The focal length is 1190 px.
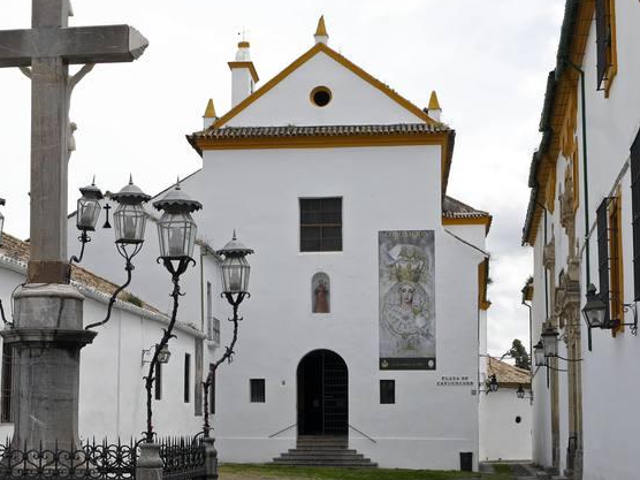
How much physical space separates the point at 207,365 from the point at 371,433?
514 cm

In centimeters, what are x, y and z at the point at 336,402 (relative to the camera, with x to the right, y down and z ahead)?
(44, 425, 3095)

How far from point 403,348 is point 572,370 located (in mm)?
9538

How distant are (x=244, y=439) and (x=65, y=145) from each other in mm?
22498

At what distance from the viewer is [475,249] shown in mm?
29825

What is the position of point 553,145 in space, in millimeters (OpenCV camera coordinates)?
(4703, -1887, 24629)

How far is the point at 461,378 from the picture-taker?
97.2 feet

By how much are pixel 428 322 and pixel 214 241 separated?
592 centimetres

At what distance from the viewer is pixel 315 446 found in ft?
96.8

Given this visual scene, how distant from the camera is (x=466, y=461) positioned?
1157 inches

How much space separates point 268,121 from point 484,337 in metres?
11.7

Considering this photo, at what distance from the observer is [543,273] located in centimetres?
3027

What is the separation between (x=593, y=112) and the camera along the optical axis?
16.8 m

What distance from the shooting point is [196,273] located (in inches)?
1190

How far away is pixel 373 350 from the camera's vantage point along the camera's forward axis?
30.1 metres

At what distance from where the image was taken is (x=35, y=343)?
7.51 meters

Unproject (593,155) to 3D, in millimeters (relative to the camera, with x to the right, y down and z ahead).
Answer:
(3775, -1147, 16876)
